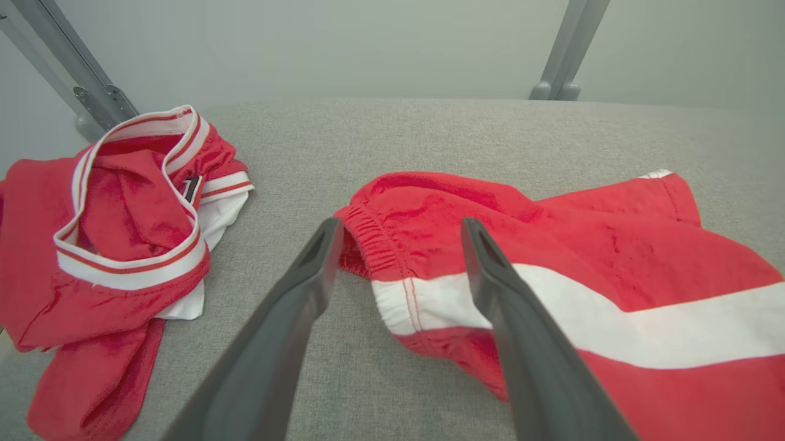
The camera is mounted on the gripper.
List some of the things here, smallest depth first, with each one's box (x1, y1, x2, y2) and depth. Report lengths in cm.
1. red and white garment: [336, 170, 785, 441], 15.8 cm
2. red and white garment: [0, 106, 253, 440], 18.2 cm

